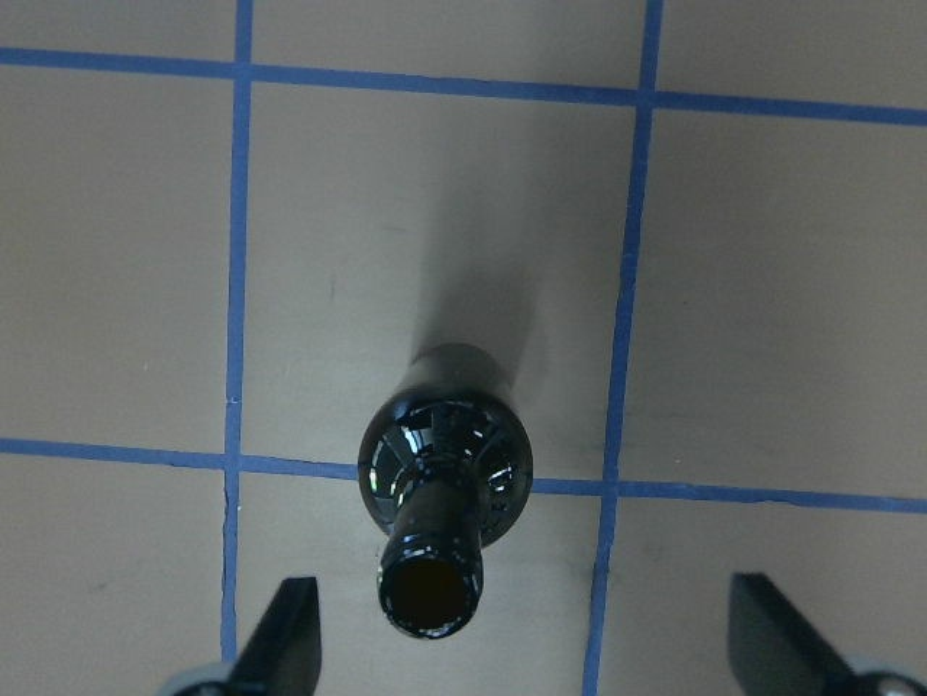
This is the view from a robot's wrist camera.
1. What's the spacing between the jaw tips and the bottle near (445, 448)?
9.7 cm
